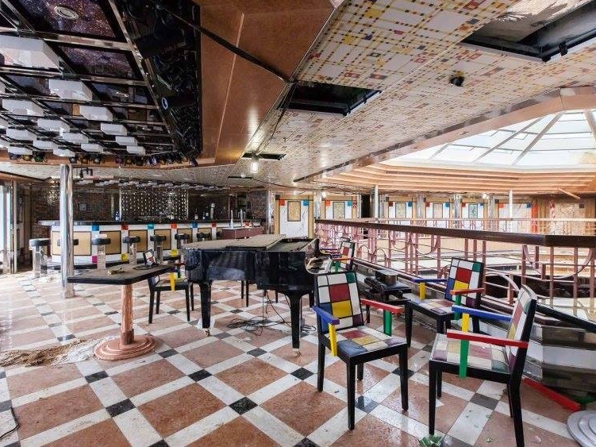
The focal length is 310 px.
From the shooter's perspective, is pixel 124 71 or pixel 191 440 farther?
pixel 124 71

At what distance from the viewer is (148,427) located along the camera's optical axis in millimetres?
2108

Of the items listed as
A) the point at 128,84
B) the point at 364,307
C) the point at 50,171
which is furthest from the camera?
the point at 50,171

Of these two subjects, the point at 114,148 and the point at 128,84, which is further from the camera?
the point at 114,148

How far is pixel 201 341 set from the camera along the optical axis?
3.54 meters

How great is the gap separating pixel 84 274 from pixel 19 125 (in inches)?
98.1

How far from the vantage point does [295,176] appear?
9361mm

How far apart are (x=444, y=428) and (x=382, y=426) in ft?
1.31

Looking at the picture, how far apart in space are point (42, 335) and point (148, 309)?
4.20 feet

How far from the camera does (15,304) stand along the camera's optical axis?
17.0 feet

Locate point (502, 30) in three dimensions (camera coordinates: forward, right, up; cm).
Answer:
(227, 151, 142)

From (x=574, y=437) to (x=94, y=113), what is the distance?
188 inches

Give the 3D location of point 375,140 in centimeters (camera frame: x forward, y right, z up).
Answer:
(508, 128, 135)

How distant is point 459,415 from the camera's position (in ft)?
6.99

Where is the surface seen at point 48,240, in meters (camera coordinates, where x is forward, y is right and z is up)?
(7.76, -6.16, -0.41)

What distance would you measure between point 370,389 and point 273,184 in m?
9.70

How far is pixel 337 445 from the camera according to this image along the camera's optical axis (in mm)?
1899

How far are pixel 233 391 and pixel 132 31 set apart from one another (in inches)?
104

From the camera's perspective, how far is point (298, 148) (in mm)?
5625

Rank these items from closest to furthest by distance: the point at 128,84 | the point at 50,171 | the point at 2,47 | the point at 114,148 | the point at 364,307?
the point at 2,47 → the point at 128,84 → the point at 364,307 → the point at 114,148 → the point at 50,171

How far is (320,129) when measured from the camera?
4.38 meters

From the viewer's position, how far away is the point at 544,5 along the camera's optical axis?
191 cm

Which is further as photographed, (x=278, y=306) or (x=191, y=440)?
(x=278, y=306)
